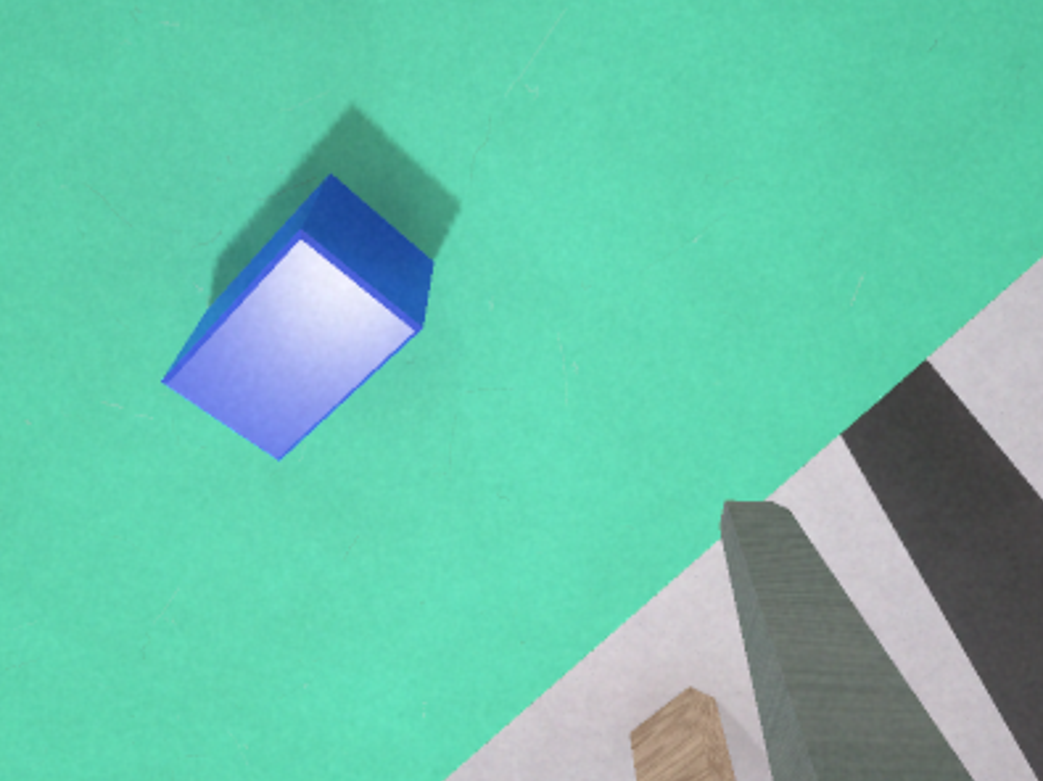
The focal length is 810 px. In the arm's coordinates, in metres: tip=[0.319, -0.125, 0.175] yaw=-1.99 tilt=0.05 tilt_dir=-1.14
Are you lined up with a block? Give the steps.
Block: pixel (304, 320)
Going straight down, the gripper lands at: (427, 134)
Error right in the picture ≈ -0.027 m
Error up in the picture ≈ -0.032 m
Picture right, in the arm's axes = (cos(yaw), sin(yaw)) = (cos(-1.99), sin(-1.99)) = (-0.407, -0.913)
Picture up, in the arm's axes = (-sin(yaw), cos(yaw)) = (0.913, -0.407)
Move = error right × picture right + error up × picture up = -0.027 × (-0.407, -0.913) + (-0.032) × (0.913, -0.407) = (-0.018, 0.038) m
Goal = tip + move = (0.319, -0.125) + (-0.018, 0.038) = (0.301, -0.087) m
Distance to move = √((-0.018)² + 0.038²) = 0.042 m
Lined up (within 0.02 m)? 0.042 ≥ 0.02, so no
